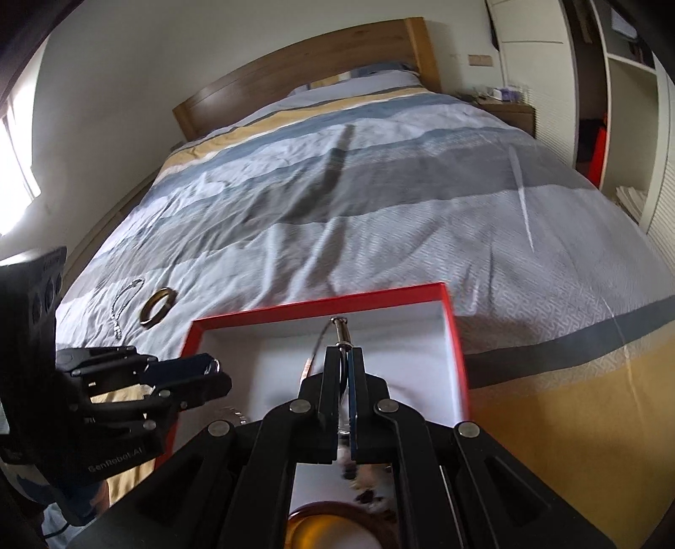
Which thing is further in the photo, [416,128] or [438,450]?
[416,128]

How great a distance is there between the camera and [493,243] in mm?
195

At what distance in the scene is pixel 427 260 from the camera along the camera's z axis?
0.679 ft

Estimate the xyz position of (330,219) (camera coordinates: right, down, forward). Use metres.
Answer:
(-0.014, -0.079, 0.293)

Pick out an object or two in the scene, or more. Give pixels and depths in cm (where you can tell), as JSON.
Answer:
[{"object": "beads", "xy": [366, 495], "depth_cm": 10.7}, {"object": "amber bangle", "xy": [337, 525]}, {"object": "hoop", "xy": [337, 333]}]

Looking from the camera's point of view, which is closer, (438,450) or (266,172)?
(438,450)

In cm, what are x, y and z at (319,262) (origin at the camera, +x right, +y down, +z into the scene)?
(-2.2, -2.3, 24.2)

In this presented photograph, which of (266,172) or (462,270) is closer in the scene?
(462,270)

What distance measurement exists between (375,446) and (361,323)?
0.110 meters

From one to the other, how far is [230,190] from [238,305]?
0.404 m

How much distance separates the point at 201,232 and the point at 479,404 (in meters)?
0.467

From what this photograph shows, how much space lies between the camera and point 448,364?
14.8 centimetres

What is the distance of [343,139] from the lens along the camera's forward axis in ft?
1.705

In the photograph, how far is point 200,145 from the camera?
1238 mm

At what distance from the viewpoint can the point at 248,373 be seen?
0.627ft

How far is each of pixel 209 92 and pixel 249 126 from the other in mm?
700

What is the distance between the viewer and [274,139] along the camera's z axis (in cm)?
81.9

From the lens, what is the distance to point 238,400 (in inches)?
7.02
